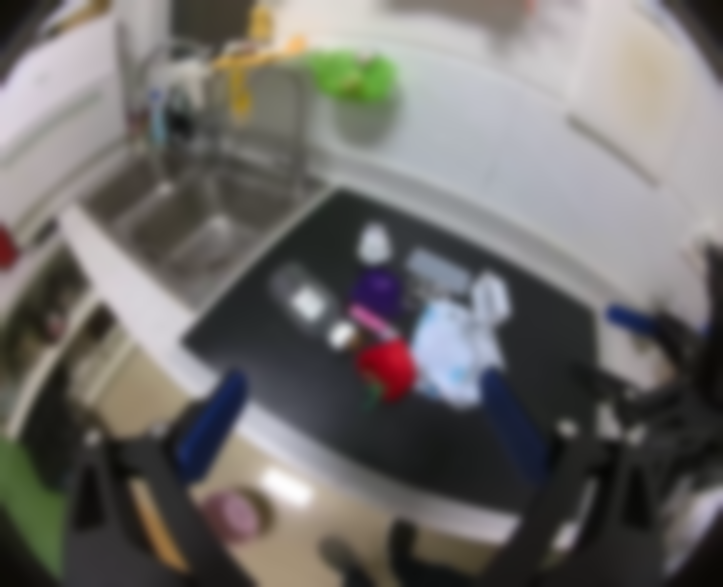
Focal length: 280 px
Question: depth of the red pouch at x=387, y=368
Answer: Roughly 297 mm.

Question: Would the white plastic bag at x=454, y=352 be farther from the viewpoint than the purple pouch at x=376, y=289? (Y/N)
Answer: N.

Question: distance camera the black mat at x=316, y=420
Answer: I'd estimate 293 mm.

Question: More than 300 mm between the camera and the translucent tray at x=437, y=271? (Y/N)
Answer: Y.

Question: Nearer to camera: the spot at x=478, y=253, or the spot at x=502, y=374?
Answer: The spot at x=502, y=374 is closer.

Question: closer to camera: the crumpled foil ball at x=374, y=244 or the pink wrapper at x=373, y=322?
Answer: the pink wrapper

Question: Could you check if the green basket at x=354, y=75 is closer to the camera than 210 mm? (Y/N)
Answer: N.

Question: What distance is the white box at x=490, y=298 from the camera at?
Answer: I'd estimate 387 mm.

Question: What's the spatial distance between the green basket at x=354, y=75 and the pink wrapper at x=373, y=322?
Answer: 398 mm

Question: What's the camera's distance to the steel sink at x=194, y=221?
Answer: Depth: 623 mm.

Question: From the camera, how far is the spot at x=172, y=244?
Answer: About 577 mm.

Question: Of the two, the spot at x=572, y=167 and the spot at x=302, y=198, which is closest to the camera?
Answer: The spot at x=572, y=167 is closest.

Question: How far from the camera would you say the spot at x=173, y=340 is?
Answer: It's roughly 321 mm from the lens.

